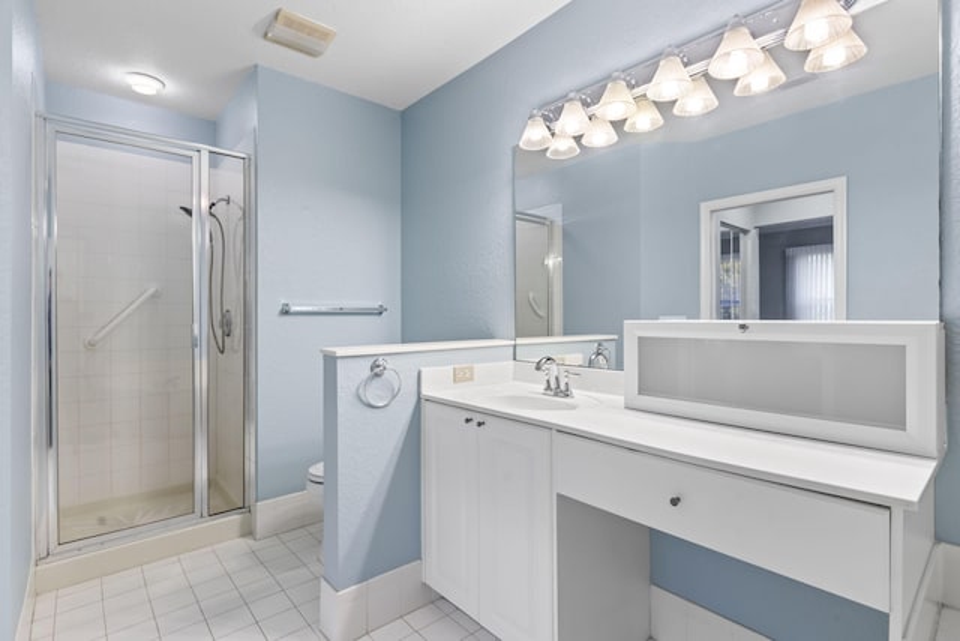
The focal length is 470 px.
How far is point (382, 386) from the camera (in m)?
1.722
